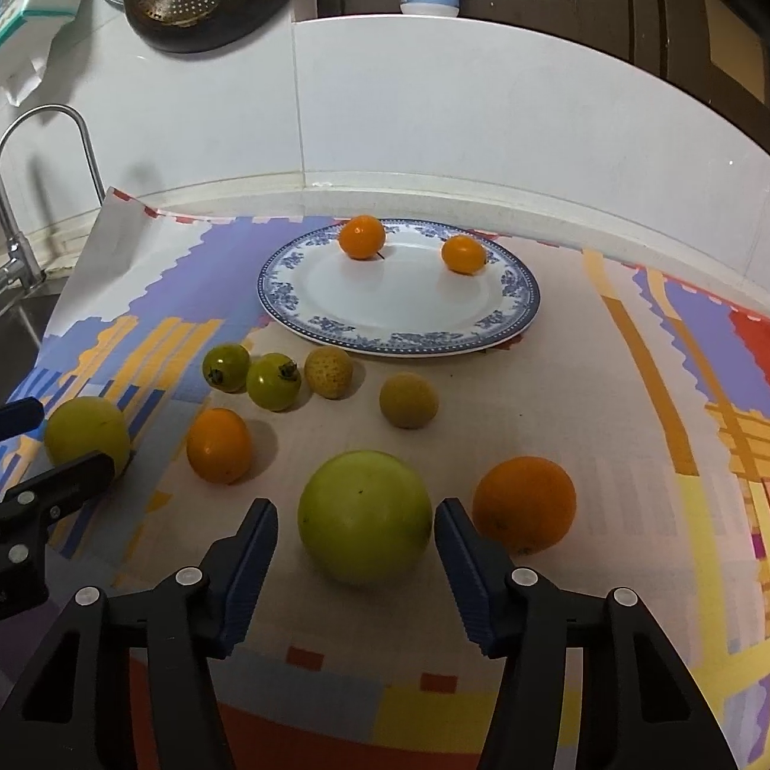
Input: Looking from the camera, should the label 'the green apple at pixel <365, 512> is on the right of the larger orange at pixel <526, 501>' be rejected?
Output: yes
Input: If the larger orange at pixel <526, 501> slid into the green apple, which way would the green apple get knocked from the camera's view, left or right?
Output: left
